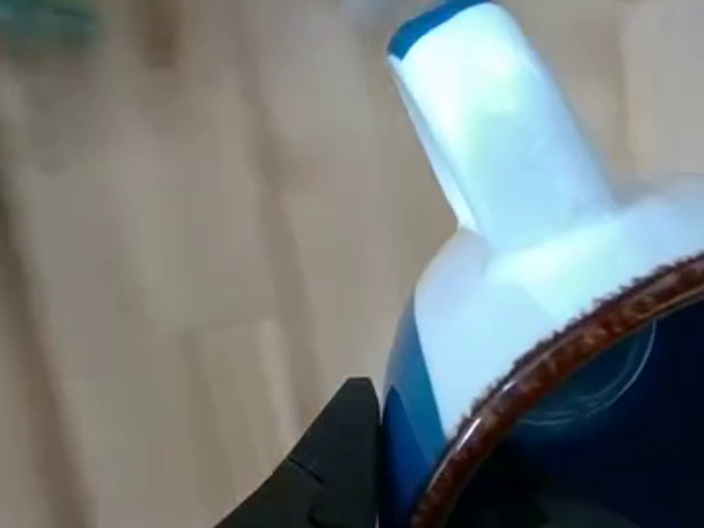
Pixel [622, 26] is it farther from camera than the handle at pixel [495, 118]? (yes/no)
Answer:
yes
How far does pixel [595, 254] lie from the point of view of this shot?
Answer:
0.070 m
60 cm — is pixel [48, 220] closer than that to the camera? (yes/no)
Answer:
yes
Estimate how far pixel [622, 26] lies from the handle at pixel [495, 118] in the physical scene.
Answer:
0.165 m
